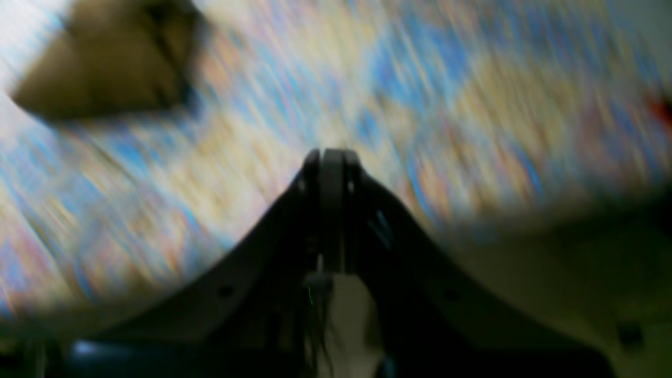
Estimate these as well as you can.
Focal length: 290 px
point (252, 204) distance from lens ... 0.22 meters
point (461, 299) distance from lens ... 0.06 meters
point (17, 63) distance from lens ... 0.35 meters
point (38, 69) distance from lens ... 0.26 meters
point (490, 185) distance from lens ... 0.20 meters
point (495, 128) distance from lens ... 0.22 meters
